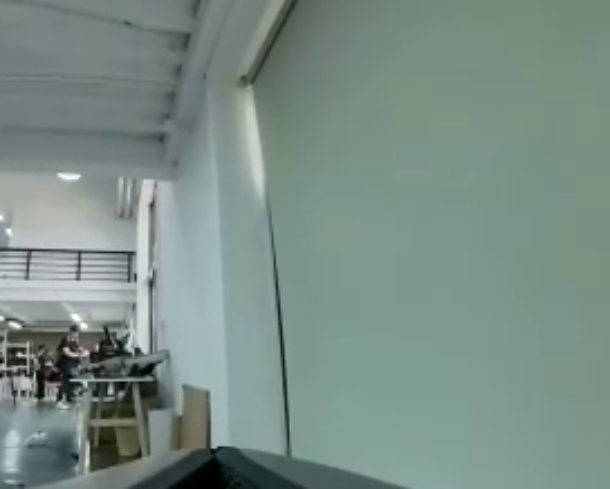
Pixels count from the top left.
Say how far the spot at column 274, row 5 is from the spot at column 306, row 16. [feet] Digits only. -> 0.6
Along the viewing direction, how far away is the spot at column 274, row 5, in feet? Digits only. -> 4.4
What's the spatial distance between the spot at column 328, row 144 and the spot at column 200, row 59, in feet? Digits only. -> 3.5
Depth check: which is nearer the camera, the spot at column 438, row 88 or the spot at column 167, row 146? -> spot at column 438, row 88
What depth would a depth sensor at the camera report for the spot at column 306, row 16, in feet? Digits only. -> 4.1
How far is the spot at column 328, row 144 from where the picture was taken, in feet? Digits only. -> 3.7
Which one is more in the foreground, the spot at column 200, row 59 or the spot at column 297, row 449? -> spot at column 297, row 449
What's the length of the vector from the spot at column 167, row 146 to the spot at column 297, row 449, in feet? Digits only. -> 7.3
